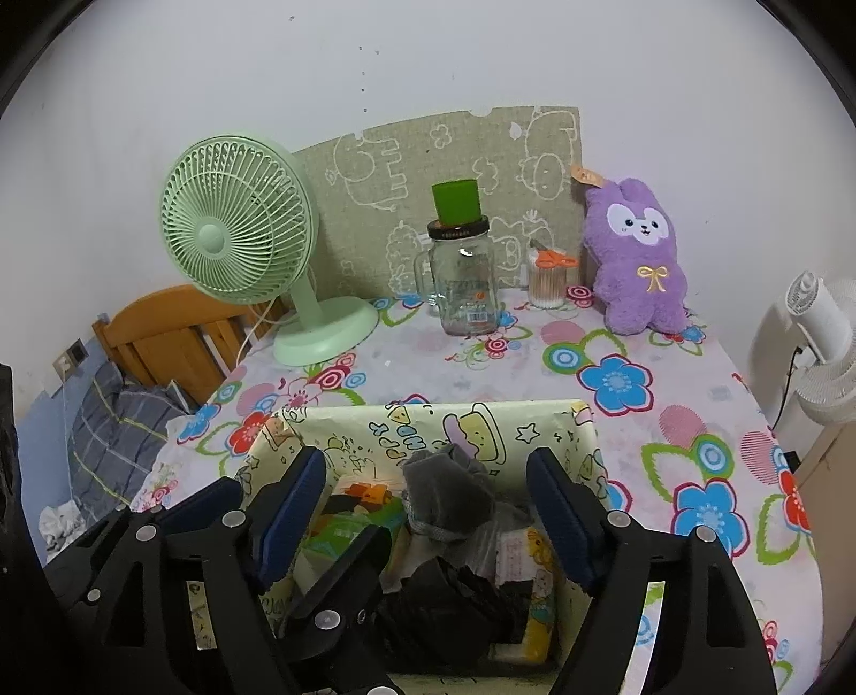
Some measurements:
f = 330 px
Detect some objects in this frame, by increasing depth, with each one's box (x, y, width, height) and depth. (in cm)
gray cloth: [402, 444, 93, 98]; 16.6 cm
green desk fan: [161, 135, 217, 231]; 27.2 cm
purple plush toy: [583, 179, 105, 156]; 32.0 cm
glass mason jar: [414, 216, 85, 121]; 34.8 cm
wooden chair: [93, 285, 192, 119]; 70.6 cm

